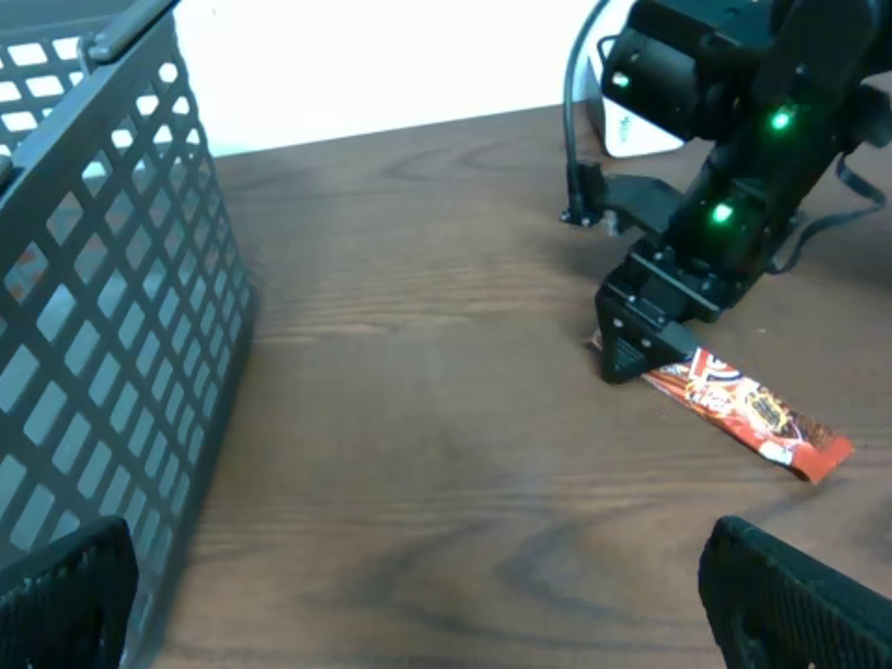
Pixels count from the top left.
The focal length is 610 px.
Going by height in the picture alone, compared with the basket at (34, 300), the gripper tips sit lower.
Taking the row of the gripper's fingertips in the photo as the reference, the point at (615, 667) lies below it.
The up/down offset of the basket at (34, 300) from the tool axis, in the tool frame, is 2.0cm down.
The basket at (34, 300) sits 21.3cm from the gripper's fingertips.
